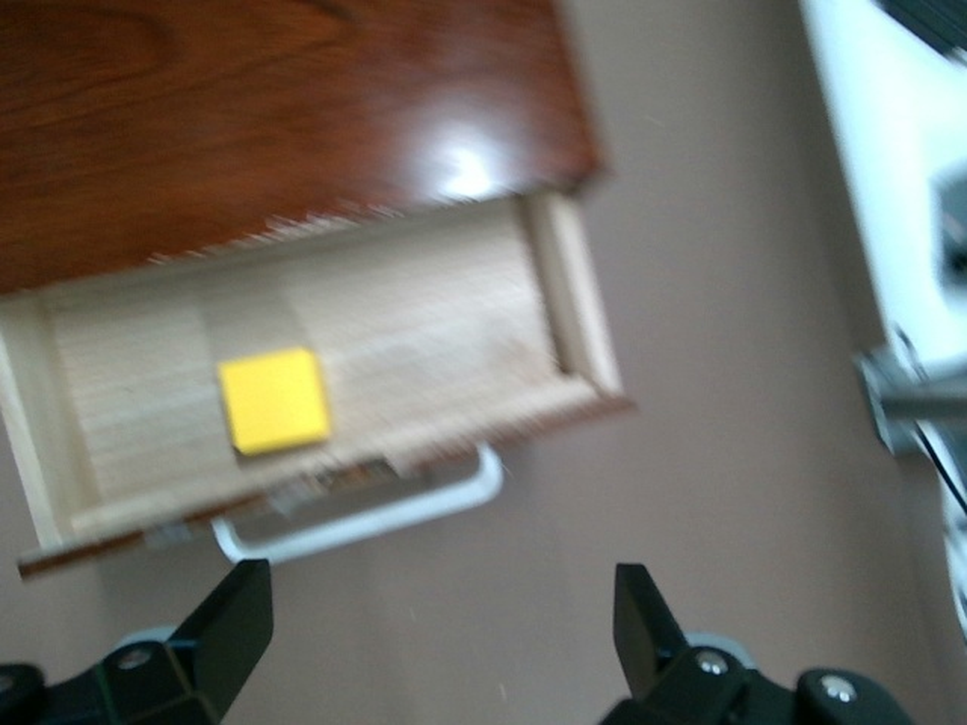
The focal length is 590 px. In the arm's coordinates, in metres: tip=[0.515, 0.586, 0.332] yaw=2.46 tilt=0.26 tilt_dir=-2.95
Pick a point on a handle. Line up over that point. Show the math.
Handle: at (378, 515)
Where the gripper would land: (404, 468)
Error right in the picture ≈ -0.021 m
Error up in the picture ≈ -0.016 m
Picture right, in the arm's axes = (cos(yaw), sin(yaw)) = (cos(2.46), sin(2.46)) = (-0.777, 0.630)
Picture up, in the arm's axes = (-sin(yaw), cos(yaw)) = (-0.630, -0.777)
Move = error right × picture right + error up × picture up = -0.021 × (-0.777, 0.630) + (-0.016) × (-0.630, -0.777) = (0.026, -0.001) m
Goal = tip + move = (0.515, 0.586) + (0.026, -0.001) = (0.541, 0.585) m
Distance to move = √(0.026² + (-0.001)²) = 0.026 m
Lined up before the move (within 0.02 m)? 0.026 ≥ 0.02, so no
